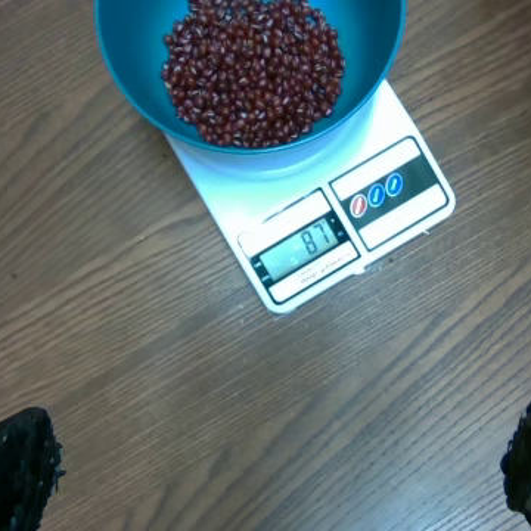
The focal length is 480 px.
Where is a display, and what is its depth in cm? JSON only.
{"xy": [311, 241], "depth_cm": 33.2}
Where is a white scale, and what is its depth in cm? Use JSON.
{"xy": [317, 205], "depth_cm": 33.1}
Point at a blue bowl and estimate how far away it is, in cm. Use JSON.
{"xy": [134, 21], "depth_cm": 28.8}
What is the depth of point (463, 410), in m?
0.339
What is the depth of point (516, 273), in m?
0.346
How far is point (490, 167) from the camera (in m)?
0.352
